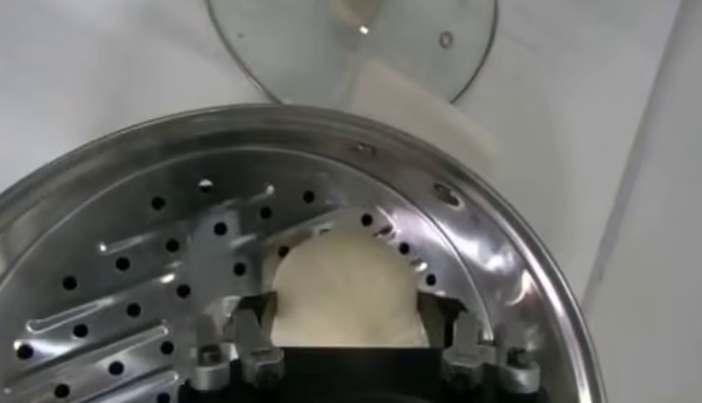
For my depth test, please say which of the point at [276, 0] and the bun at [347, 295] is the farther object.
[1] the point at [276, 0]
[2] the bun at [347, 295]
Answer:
1
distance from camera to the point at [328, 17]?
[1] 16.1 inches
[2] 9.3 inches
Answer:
1
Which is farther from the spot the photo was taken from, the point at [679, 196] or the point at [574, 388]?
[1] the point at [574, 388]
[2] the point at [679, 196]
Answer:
2
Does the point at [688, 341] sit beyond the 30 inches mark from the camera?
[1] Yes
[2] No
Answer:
2
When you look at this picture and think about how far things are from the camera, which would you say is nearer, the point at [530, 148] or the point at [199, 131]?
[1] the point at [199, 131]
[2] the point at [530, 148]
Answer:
1
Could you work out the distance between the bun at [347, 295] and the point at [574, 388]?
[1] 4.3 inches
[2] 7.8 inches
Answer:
1
